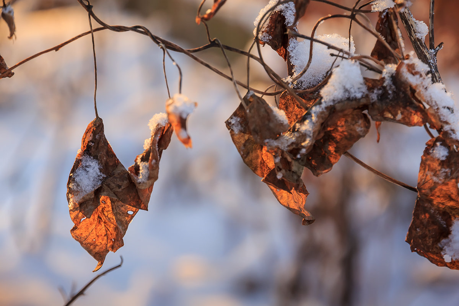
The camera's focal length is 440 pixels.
the curled dry leaf @ (x=107, y=191) how wide
No need to be exact. Answer: 35 millimeters
need distance the curled dry leaf @ (x=107, y=191) to the thin bare twig @ (x=379, y=173)
No need to be exact. Answer: 115 millimeters
how big is the curled dry leaf @ (x=107, y=191) lengthwise
No need to be exact. Answer: 68 millimeters
